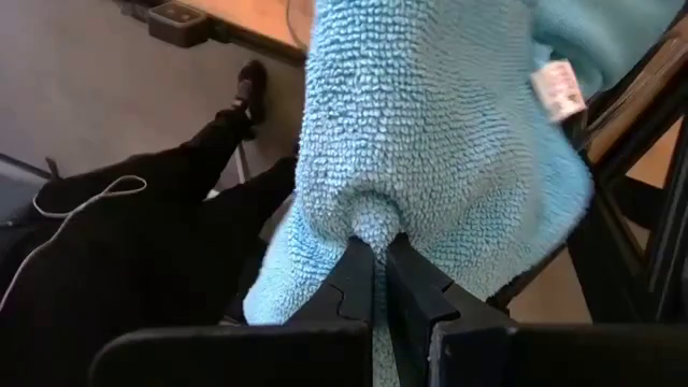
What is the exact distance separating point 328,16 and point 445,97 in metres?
0.04

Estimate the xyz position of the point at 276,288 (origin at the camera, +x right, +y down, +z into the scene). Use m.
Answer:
(-0.024, 0.031, 0.115)

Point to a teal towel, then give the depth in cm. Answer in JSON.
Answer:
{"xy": [431, 140], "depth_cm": 10.6}

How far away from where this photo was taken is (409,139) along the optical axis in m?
0.10

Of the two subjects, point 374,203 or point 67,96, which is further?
point 67,96

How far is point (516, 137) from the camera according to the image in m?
0.12

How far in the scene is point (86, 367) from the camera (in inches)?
13.39

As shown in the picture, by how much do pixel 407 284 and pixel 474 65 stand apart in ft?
0.28

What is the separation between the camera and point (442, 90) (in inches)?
4.27

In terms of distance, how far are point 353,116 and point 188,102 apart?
1529 millimetres

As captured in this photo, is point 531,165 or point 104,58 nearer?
point 531,165

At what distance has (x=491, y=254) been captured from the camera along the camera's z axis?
4.79 inches

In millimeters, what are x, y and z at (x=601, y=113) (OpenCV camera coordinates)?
(185, -60, 255)

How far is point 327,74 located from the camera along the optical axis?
10.1cm

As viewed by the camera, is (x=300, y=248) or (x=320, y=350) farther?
(x=300, y=248)

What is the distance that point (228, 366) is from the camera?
35 mm

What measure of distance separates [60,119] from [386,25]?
217.6 cm

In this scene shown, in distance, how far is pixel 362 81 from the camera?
0.10m
